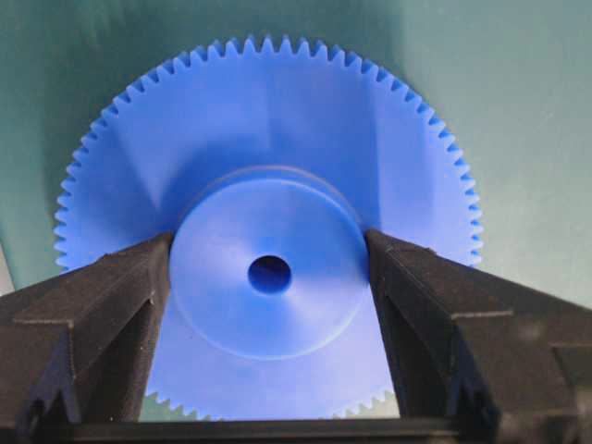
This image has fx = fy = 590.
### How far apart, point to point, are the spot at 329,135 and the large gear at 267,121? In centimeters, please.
I'd say 1.7 cm.

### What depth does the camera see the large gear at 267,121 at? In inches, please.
I'd say 6.2 in.

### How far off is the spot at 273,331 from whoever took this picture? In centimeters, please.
That's 17.0 cm.

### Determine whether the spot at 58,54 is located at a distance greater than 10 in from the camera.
no

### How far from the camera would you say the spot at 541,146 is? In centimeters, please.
Roughly 17.7 cm.

